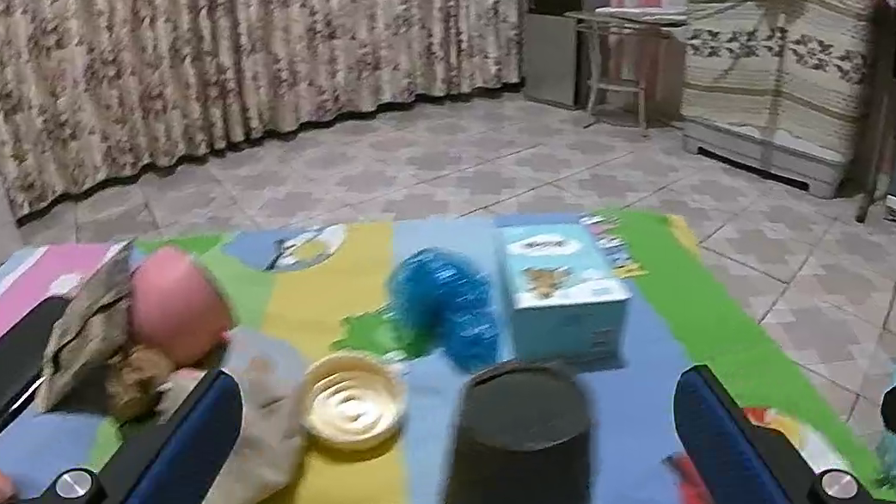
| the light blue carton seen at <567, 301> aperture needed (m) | 0.08 |
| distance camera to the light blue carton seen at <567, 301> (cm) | 31 |
